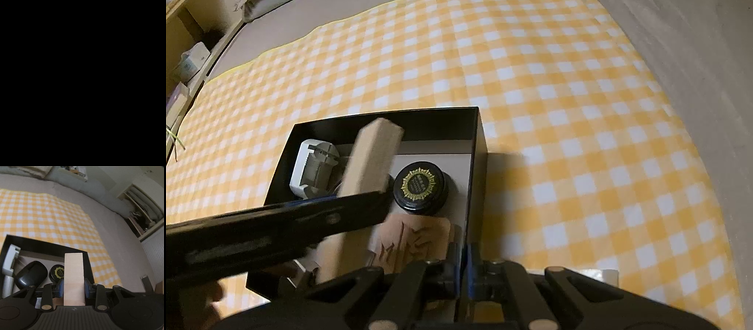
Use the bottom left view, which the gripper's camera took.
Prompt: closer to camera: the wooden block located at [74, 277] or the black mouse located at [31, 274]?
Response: The wooden block is nearer.

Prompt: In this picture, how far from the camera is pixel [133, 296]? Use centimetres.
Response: About 7.0 cm from the camera.

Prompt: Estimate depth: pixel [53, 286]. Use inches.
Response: I'd say 3.9 in.

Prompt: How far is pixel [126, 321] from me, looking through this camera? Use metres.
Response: Around 0.039 m.

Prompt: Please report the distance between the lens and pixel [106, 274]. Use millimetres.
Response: Pixel [106, 274] sits about 350 mm away.

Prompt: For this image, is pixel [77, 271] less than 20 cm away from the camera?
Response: yes

